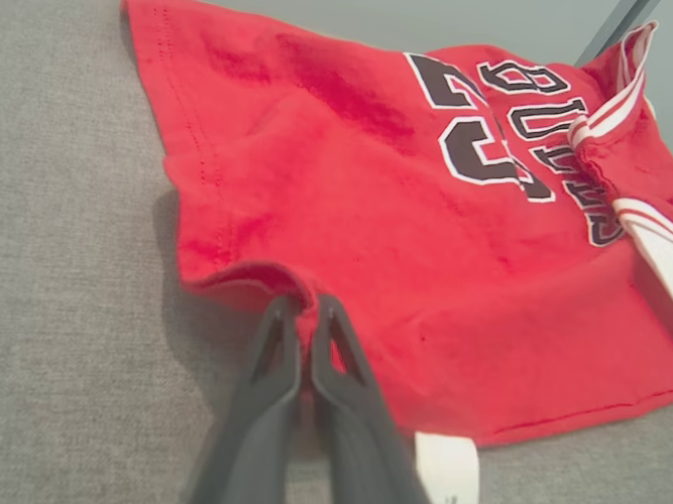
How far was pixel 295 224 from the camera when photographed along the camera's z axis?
0.17 m

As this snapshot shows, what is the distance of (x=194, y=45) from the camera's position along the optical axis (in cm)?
23.7

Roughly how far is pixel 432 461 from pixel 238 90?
0.594 ft

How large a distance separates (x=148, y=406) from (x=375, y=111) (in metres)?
0.17

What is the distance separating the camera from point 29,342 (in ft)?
0.42

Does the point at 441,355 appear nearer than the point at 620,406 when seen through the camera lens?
Yes

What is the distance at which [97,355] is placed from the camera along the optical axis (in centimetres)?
13.2

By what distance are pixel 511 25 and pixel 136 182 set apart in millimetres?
672

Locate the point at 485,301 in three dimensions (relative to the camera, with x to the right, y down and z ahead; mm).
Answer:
(52, 18, 177)

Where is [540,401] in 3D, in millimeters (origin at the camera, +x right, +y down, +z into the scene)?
(68, 50, 170)

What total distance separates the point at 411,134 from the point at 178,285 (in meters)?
0.14

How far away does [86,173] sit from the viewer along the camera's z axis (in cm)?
17.1

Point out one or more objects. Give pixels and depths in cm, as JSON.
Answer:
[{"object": "jersey", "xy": [375, 222], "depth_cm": 19.2}]

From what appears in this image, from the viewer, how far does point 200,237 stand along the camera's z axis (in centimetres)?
15.6

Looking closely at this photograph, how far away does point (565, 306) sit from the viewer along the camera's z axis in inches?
7.74

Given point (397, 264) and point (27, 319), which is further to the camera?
point (397, 264)

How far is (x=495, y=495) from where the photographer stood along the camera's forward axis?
0.15m

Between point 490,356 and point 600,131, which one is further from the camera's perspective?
point 600,131
